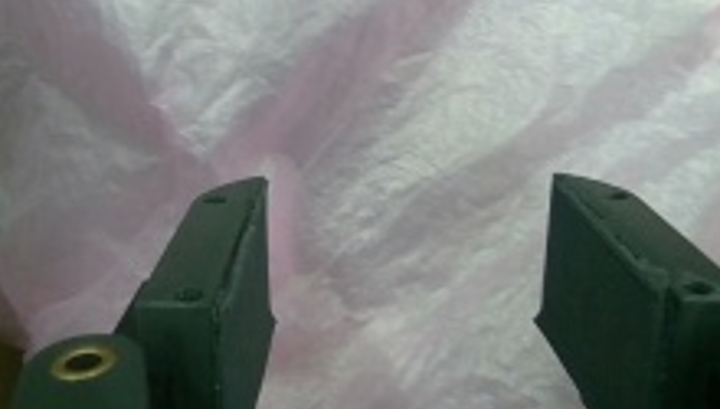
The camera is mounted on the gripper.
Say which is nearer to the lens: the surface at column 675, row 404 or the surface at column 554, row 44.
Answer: The surface at column 675, row 404 is closer.
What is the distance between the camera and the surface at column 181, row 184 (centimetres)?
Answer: The camera is 16.0 cm from the surface at column 181, row 184.
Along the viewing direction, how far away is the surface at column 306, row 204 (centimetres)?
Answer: The depth is 16.7 cm.
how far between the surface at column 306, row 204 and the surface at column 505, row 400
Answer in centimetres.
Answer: ~6.2 cm
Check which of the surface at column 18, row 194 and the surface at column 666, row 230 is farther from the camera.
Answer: The surface at column 18, row 194, by depth.
